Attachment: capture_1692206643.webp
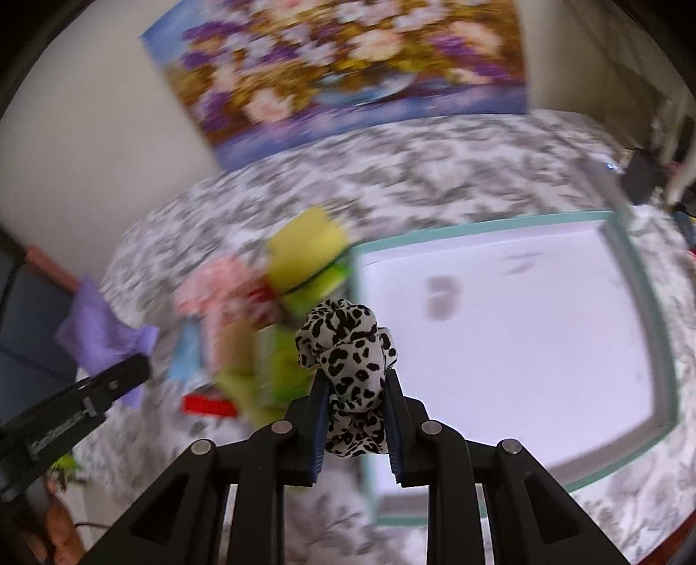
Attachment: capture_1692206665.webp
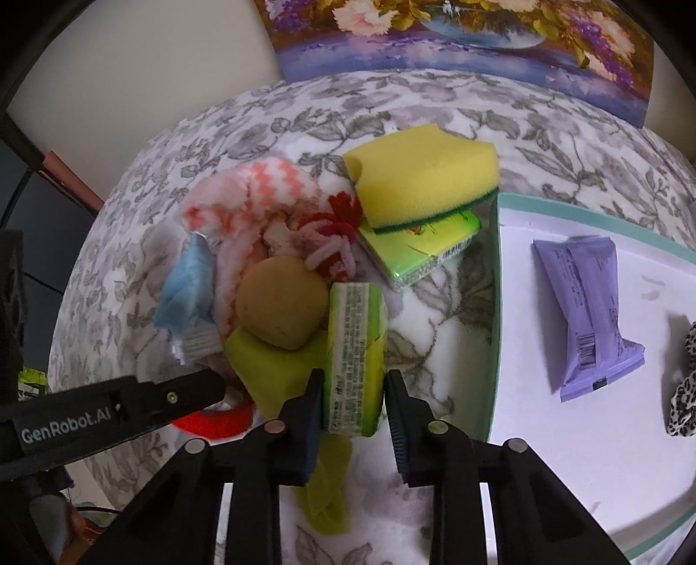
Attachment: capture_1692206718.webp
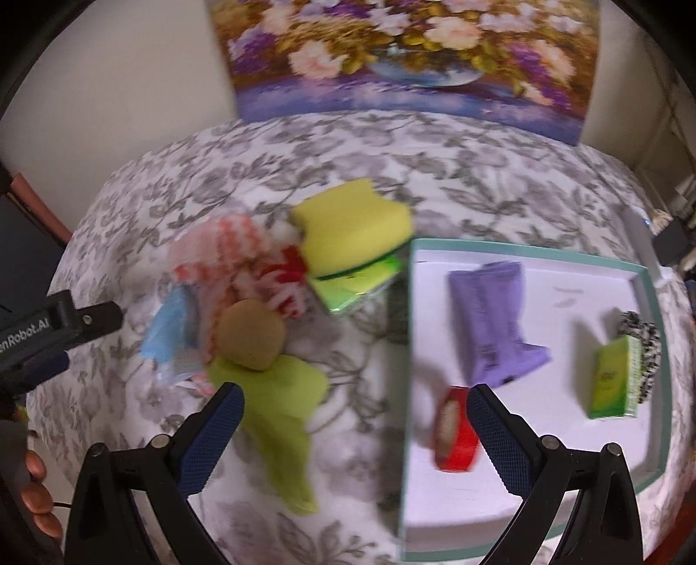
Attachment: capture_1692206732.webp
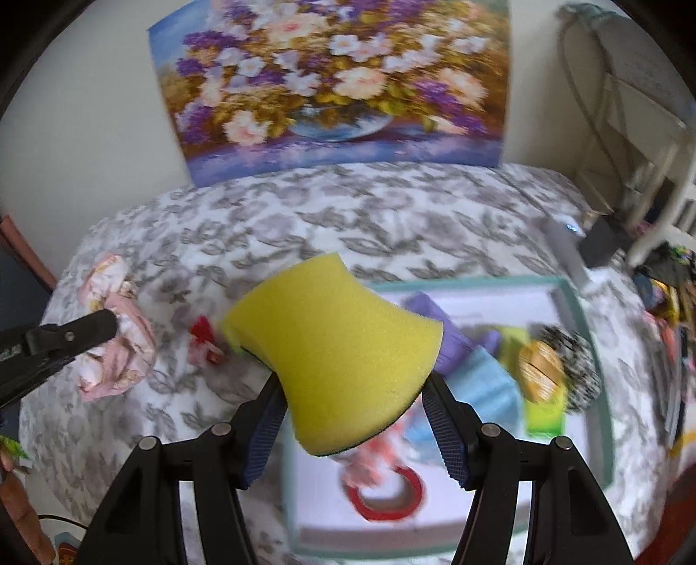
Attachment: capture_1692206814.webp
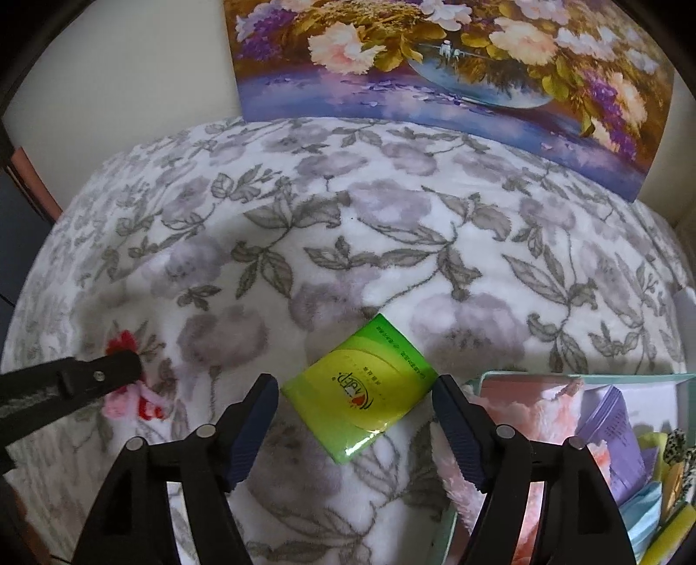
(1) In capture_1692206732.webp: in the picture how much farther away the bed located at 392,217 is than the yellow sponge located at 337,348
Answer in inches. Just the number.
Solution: 8.9
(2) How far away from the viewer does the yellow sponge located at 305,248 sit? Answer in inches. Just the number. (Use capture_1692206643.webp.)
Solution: 8.5
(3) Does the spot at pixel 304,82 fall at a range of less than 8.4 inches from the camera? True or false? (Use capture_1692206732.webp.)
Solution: False
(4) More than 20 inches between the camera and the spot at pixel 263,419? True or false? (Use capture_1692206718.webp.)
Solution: False
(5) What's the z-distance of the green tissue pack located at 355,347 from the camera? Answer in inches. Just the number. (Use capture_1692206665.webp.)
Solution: 4.2
